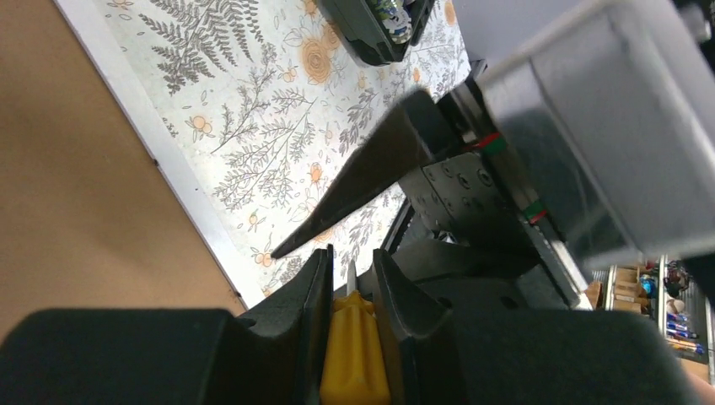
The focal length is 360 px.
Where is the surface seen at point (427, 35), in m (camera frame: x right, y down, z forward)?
(0.107, -0.268, 0.568)

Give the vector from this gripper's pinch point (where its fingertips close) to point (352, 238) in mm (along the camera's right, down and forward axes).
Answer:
(-7, 20, 291)

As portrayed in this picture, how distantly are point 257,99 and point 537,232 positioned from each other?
277 millimetres

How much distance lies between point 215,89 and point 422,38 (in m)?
0.380

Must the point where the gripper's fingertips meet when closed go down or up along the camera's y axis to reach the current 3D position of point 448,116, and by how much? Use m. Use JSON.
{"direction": "up", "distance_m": 0.049}

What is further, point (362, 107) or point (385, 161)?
point (362, 107)

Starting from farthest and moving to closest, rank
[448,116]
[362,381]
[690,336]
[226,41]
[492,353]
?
[690,336], [226,41], [448,116], [362,381], [492,353]

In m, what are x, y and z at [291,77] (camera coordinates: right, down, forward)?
(-0.067, -0.127, 0.356)

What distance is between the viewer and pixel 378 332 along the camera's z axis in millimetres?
74

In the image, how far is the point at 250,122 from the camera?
322 millimetres

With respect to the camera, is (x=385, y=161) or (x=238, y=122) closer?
(x=385, y=161)

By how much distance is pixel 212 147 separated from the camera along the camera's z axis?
294 mm

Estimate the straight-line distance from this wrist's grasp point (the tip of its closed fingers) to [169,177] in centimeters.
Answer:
16.4

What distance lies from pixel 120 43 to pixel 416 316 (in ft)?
0.886

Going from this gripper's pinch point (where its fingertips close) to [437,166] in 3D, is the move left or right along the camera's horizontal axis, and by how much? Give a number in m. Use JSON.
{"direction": "right", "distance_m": 0.033}

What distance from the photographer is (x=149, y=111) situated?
0.234 metres

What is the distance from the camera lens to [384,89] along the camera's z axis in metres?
0.482

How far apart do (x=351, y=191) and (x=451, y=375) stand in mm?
118

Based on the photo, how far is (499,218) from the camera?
0.413 feet

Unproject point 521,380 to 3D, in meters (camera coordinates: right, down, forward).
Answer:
(0.014, 0.014, 0.030)

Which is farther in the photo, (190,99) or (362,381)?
(190,99)

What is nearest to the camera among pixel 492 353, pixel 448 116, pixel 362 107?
pixel 492 353

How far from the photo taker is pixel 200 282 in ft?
0.879

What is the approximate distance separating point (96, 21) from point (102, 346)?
255 millimetres

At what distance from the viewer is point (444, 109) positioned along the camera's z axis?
0.403ft

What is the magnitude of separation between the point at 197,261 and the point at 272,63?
0.192m

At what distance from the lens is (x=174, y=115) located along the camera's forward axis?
26.9 centimetres
